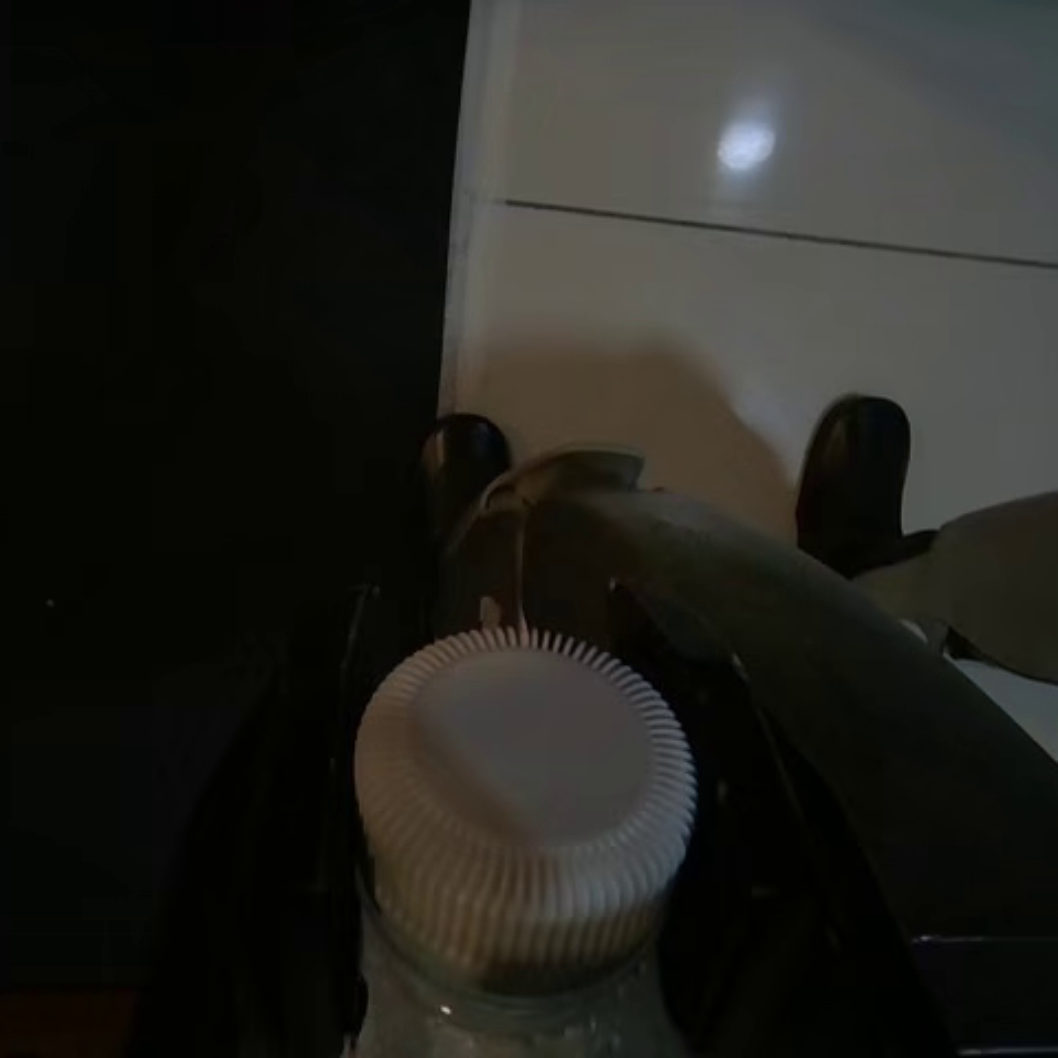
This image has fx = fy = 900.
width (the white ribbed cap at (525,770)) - 0.03 m.
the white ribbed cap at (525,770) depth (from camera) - 0.07 m.
